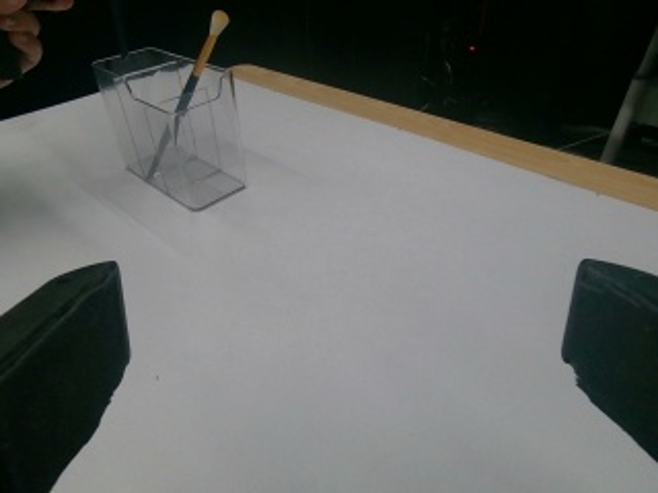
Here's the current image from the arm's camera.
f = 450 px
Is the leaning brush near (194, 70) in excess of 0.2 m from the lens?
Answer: yes
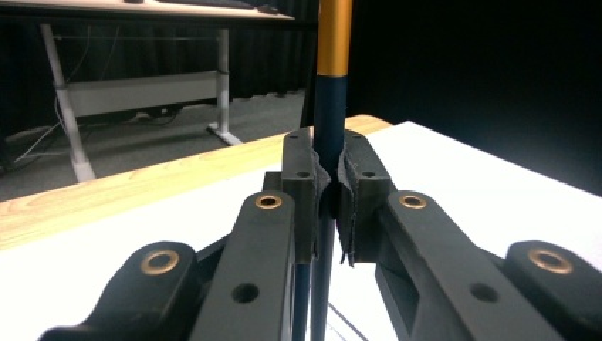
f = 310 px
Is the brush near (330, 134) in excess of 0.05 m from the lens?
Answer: yes
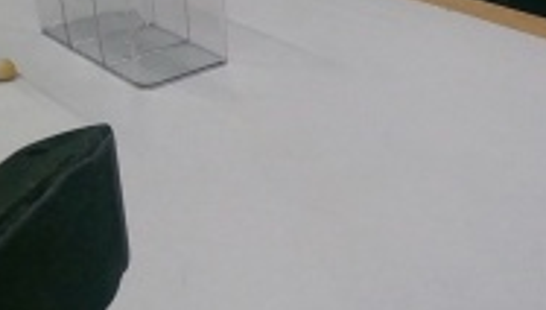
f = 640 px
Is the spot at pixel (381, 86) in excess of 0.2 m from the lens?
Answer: yes
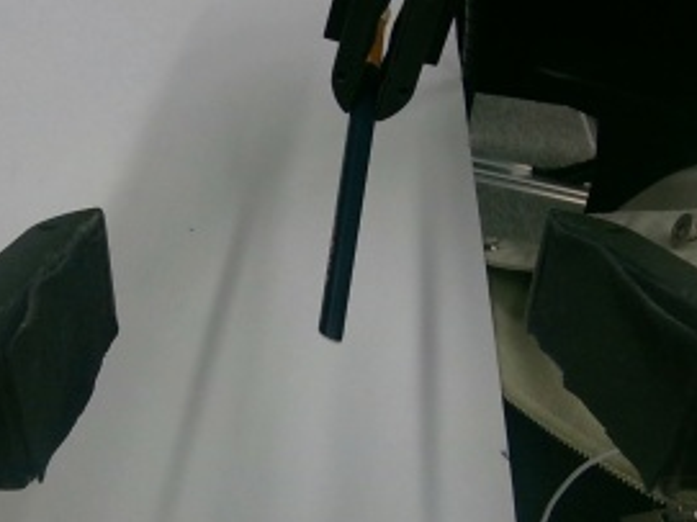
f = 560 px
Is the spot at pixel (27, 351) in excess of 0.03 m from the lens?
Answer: yes
